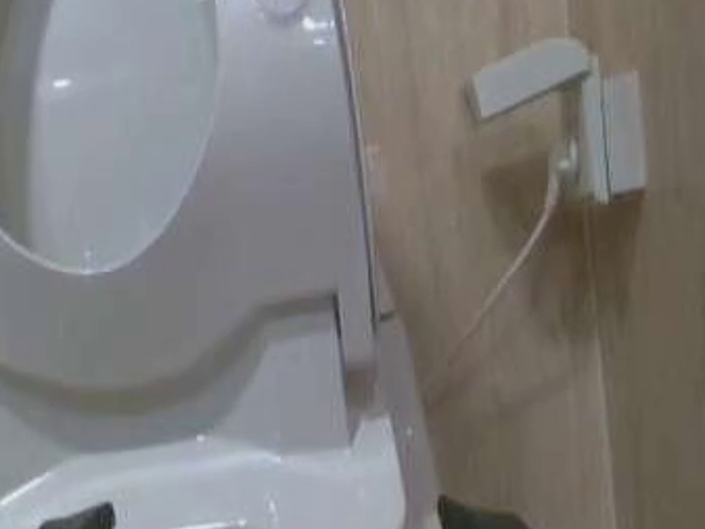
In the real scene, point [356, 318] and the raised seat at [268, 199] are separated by 70mm, point to point.
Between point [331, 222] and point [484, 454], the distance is 488mm.
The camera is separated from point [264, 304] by 379mm.
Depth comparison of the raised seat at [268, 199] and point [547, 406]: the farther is point [547, 406].
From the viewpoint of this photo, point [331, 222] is 375mm away.
